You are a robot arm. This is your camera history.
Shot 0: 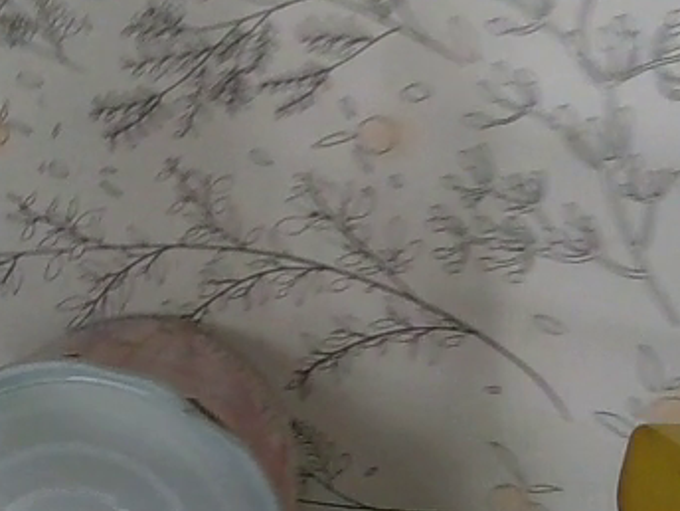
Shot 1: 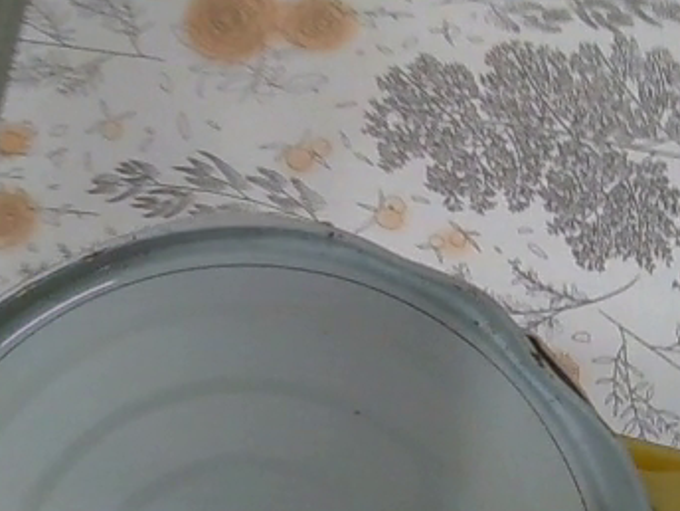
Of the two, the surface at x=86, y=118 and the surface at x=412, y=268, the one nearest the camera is the surface at x=412, y=268.
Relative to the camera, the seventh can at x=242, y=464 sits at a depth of 7 centimetres.
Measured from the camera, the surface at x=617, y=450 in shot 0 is 19 centimetres away.
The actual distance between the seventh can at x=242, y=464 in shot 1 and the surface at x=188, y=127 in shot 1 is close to 30 centimetres.
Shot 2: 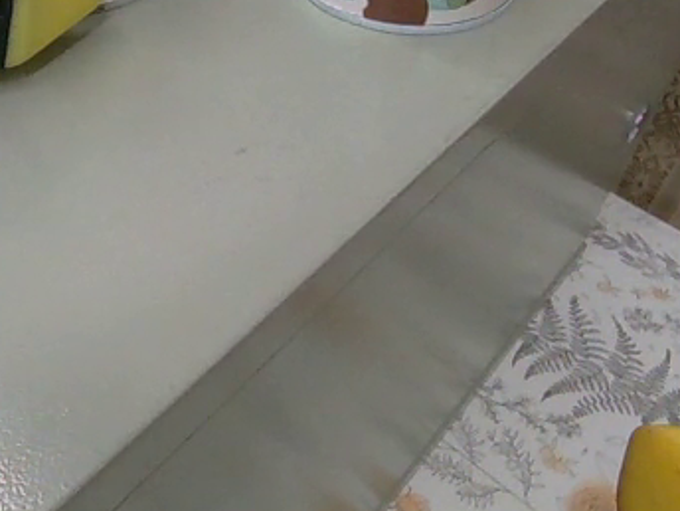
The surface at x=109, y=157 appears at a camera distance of 19 centimetres.
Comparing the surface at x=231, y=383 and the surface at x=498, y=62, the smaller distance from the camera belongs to the surface at x=231, y=383.
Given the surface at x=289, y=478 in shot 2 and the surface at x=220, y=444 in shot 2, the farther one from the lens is the surface at x=289, y=478 in shot 2.
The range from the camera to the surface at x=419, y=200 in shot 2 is 21 centimetres.
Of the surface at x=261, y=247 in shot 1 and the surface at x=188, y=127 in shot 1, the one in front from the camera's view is the surface at x=261, y=247 in shot 1.
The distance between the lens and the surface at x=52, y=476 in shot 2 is 14 centimetres.
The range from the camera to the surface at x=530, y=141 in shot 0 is 19 centimetres.
